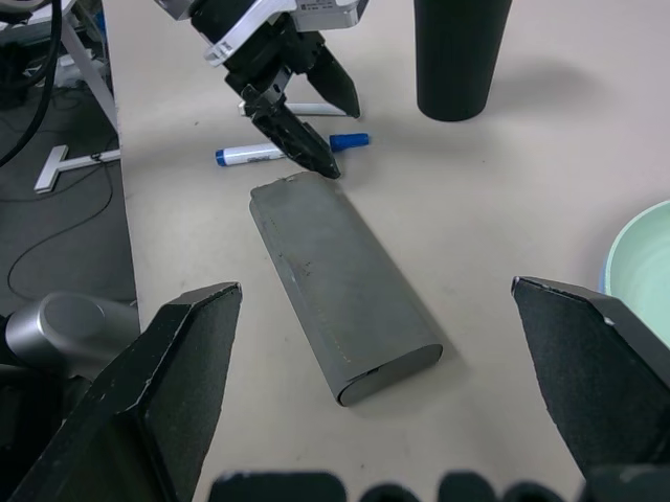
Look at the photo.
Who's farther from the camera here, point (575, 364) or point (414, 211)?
Point (414, 211).

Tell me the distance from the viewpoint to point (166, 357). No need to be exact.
7 cm.

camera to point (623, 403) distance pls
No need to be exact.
7 cm.

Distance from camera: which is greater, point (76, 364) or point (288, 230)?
Point (76, 364).

